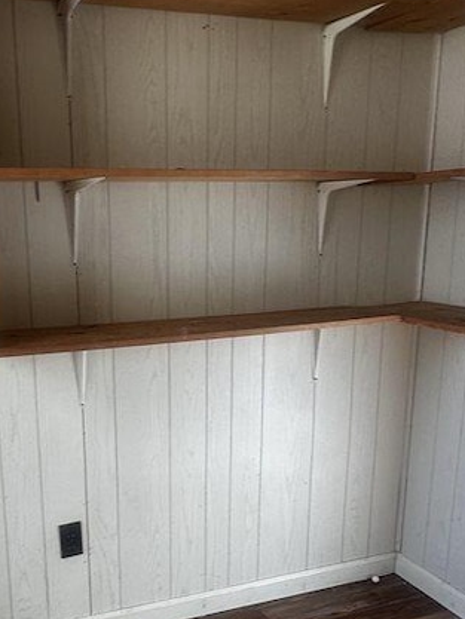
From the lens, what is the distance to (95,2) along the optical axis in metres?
2.18

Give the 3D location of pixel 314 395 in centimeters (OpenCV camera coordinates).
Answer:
(30, 32, 265)

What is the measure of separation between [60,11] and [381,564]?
2313mm

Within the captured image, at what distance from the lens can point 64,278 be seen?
2.20 metres

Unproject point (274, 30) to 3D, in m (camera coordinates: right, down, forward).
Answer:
(0.12, -0.88, 2.47)

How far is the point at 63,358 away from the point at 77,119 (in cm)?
71

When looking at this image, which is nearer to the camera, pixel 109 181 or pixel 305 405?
pixel 109 181

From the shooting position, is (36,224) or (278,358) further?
(278,358)

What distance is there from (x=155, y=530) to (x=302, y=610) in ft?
2.22

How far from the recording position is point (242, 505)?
8.46 feet

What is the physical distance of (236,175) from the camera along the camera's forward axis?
81.7 inches

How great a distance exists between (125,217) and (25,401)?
2.15 ft

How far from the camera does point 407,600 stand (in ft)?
8.92

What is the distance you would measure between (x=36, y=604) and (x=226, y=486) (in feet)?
2.56

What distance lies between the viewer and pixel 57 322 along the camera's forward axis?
2.21m

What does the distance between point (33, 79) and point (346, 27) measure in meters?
1.00

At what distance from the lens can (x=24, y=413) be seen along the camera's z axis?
2.19 m

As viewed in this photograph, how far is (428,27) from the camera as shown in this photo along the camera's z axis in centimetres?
265

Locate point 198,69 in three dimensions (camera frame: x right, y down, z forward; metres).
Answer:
(-0.11, -0.73, 2.36)

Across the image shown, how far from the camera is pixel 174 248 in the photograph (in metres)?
2.36
